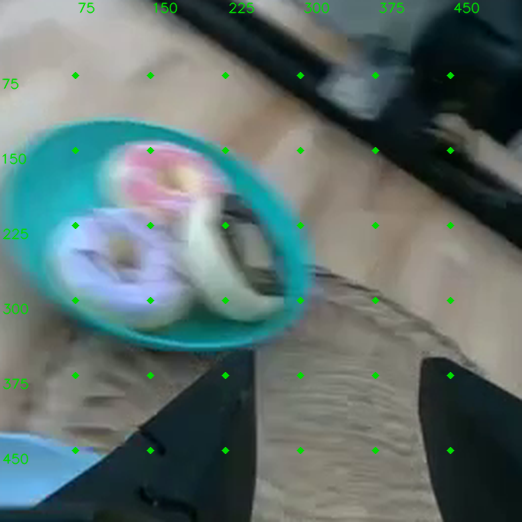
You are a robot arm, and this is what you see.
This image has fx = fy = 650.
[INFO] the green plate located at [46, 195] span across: 19 cm.
